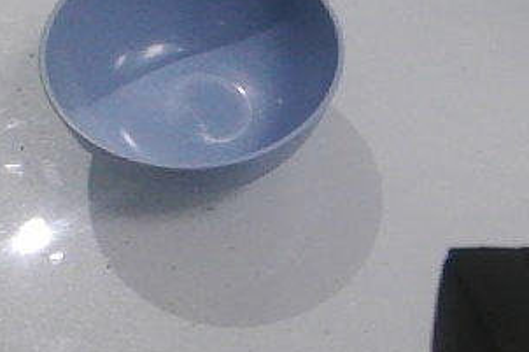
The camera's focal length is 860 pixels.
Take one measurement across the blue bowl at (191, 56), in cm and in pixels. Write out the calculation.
Actual span ≈ 13.2 cm
Opposite edges: (42, 39), (337, 78)
Span in the image = √((337 - 42)² + (78 - 39)²) = 298 px
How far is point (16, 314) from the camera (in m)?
0.360
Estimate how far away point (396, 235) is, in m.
0.380
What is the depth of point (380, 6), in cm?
46.8
